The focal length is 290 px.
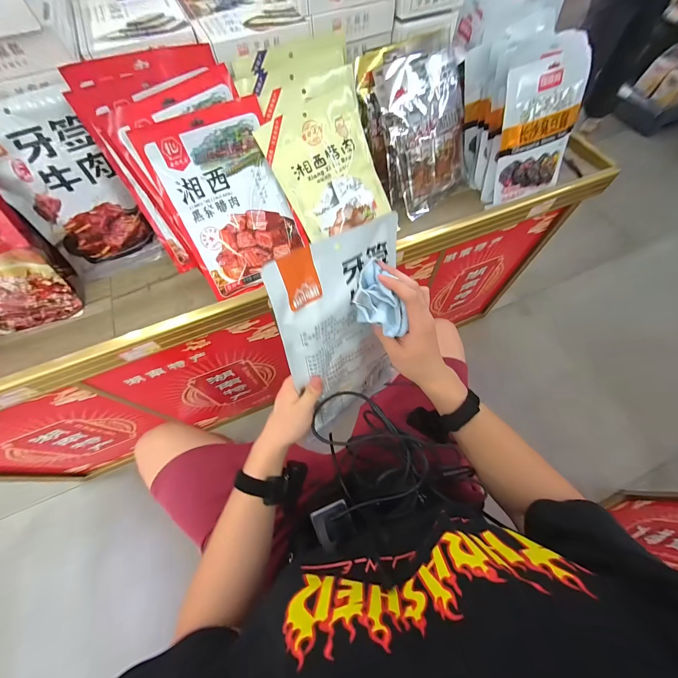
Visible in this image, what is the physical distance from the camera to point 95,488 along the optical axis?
3.530 feet

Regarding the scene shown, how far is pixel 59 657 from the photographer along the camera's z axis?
90.2 cm

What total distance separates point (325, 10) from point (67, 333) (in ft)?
2.505

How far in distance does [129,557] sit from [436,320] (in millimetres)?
1351

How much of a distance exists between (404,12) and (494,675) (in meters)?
0.952

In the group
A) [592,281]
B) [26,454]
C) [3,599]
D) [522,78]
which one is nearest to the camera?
[522,78]

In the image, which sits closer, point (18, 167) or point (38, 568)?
point (18, 167)

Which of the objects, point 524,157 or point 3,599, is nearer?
point 524,157

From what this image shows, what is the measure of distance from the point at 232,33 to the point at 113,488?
1406 mm

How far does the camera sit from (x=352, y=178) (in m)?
0.599

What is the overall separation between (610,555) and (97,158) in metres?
0.885

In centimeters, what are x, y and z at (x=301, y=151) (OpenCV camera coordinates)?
(-7.1, -35.5, 55.1)

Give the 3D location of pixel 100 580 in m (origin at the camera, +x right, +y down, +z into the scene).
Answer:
(-0.829, 0.838, 1.012)

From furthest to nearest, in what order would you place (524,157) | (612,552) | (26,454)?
(26,454) > (524,157) > (612,552)

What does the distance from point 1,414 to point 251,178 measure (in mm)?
752

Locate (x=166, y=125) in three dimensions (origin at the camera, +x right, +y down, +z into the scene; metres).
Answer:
(-0.287, -0.357, 0.486)

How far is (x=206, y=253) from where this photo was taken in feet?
1.834

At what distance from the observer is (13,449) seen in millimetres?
739

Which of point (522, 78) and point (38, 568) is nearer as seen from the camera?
point (522, 78)

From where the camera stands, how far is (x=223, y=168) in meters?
0.527

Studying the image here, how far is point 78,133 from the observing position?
0.481 m

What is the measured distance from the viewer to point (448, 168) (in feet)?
2.177

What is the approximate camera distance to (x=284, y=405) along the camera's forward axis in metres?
0.408
